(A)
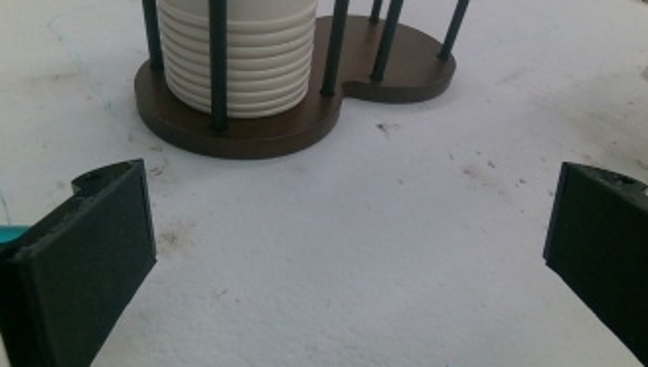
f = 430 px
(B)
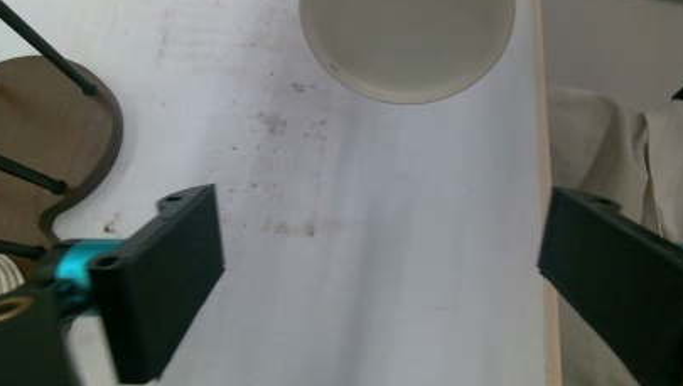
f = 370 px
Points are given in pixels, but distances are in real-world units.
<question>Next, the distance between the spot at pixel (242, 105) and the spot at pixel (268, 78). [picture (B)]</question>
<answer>27 millimeters</answer>
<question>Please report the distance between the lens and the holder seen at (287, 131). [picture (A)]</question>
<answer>197 millimeters</answer>
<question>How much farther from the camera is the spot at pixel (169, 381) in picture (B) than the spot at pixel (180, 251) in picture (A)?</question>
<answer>43 millimeters</answer>
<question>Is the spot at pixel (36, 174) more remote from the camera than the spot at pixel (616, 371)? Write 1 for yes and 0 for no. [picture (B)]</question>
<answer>0</answer>
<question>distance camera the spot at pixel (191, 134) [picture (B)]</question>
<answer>235 millimeters</answer>
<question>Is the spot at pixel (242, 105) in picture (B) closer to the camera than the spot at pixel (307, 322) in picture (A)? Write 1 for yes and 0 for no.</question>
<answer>0</answer>
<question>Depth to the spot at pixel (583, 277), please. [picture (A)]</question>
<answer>87 millimeters</answer>
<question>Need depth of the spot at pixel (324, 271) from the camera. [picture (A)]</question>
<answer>153 millimeters</answer>
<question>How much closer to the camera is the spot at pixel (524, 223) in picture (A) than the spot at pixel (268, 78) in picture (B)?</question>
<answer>61 millimeters</answer>
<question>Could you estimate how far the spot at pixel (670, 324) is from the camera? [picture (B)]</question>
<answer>63 millimeters</answer>
